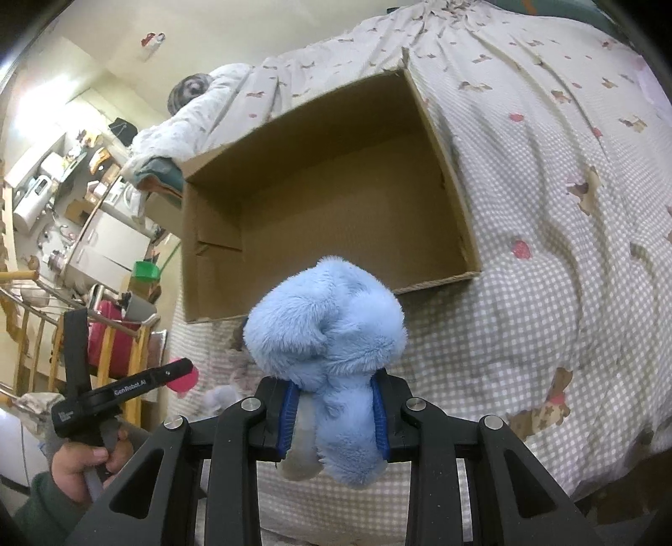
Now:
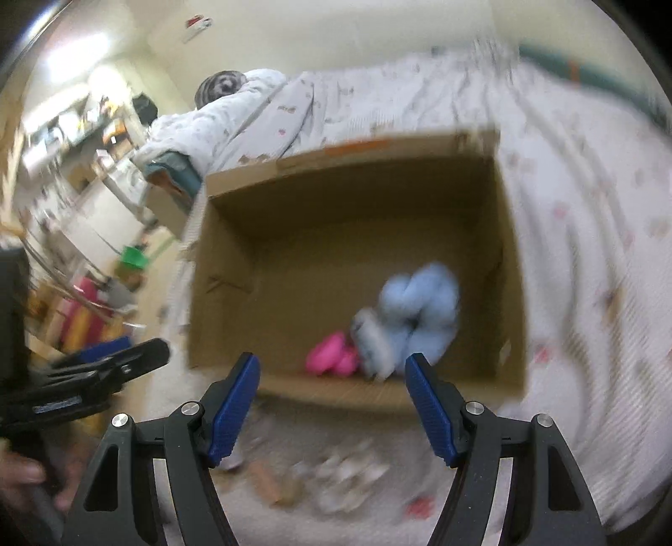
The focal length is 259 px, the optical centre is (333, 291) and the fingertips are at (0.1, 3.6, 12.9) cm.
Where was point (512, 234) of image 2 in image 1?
[437, 141]
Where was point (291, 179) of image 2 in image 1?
[244, 143]
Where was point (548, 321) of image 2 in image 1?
[519, 218]
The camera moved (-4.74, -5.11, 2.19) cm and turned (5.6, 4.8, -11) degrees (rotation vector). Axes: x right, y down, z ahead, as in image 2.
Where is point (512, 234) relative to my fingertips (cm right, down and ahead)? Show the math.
Match in image 1: (437, 141)
Lens distortion: too large to triangulate
Depth: about 14.7 cm
Right of the camera: about 12.5 cm
Down from the camera: about -4.0 cm
From the fingertips = (right, down, depth) - fingertips = (12.5, -4.0, 14.7) - (0.1, 3.6, 12.9) = (12.4, -7.6, 1.8) cm
Is that point where the fingertips would close? no
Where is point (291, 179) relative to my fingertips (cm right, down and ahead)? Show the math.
Match in image 1: (244, 143)
Lens distortion: too large to triangulate
Depth: about 22.2 cm
Right of the camera: about -3.9 cm
Down from the camera: about -10.4 cm
From the fingertips = (right, down, depth) - fingertips = (-3.9, -10.4, 22.2) - (0.1, 3.6, 12.9) = (-4.0, -14.0, 9.3) cm
Is that point where the fingertips would close? no
